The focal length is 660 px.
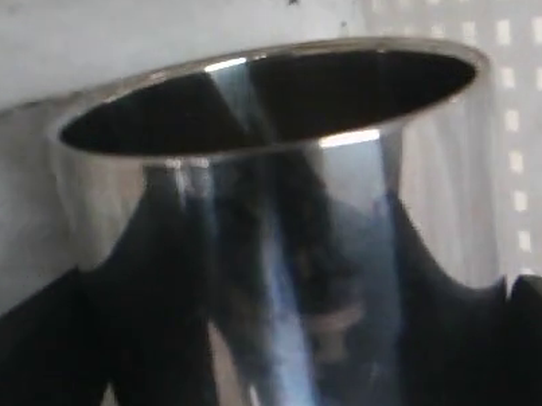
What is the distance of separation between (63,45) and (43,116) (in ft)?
0.043

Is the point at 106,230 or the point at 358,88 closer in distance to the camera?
the point at 106,230

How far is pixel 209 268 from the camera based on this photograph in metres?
0.082

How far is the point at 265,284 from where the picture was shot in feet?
0.268

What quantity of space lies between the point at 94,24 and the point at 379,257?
7.0 cm

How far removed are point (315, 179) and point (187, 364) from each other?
0.030 m

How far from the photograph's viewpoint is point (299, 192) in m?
0.078

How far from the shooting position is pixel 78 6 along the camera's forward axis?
0.384 ft

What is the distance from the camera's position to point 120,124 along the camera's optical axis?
0.384 ft

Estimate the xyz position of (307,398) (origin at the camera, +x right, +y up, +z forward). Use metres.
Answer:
(0.005, -0.025, 0.086)

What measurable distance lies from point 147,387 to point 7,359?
0.063 ft

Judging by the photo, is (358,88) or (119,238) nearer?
(119,238)

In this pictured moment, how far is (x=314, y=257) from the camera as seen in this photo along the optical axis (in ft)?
0.265

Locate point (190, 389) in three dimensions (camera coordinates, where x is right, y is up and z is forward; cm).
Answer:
(-1.0, -2.4, 8.9)

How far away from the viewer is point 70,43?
0.386 ft

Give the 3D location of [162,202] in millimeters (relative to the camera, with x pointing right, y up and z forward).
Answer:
(-13, 0, 82)

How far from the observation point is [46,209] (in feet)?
0.402

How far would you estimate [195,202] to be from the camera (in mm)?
80

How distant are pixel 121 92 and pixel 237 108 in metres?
0.023

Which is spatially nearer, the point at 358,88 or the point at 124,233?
the point at 124,233

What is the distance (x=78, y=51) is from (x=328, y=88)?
0.047 m
